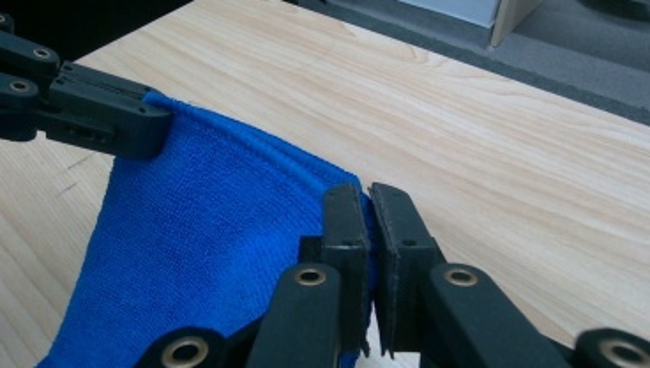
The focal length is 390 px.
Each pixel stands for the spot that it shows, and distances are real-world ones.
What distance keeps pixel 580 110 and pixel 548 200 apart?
10.1cm

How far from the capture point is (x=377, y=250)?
87 mm

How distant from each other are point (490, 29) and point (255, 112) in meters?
1.298

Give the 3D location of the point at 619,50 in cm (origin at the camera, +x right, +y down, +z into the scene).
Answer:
(101.3, -45.9, 130.7)

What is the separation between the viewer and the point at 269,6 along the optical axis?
44.5cm

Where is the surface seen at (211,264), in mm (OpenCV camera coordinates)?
(-43, 30, 144)

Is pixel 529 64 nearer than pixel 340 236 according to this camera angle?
No

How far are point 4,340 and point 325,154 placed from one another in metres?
0.221

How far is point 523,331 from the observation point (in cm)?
5.5

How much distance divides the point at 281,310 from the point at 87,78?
13.0 centimetres

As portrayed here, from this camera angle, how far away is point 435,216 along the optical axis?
0.793 feet

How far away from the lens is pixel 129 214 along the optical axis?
0.162 m

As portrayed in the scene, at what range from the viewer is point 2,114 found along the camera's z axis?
121 millimetres

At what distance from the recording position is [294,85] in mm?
342

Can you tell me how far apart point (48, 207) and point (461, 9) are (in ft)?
4.753

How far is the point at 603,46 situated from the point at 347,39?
4.514 ft

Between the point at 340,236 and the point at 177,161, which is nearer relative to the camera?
the point at 340,236

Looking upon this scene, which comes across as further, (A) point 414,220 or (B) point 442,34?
(B) point 442,34

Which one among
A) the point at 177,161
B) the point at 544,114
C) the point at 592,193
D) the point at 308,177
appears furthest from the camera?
the point at 544,114

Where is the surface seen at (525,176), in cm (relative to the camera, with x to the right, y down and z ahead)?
(13.5, -0.5, 25.7)

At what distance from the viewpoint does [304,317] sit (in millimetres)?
59

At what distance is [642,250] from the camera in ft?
0.707

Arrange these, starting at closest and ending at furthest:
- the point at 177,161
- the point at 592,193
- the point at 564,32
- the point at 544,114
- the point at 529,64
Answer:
the point at 177,161
the point at 592,193
the point at 544,114
the point at 529,64
the point at 564,32
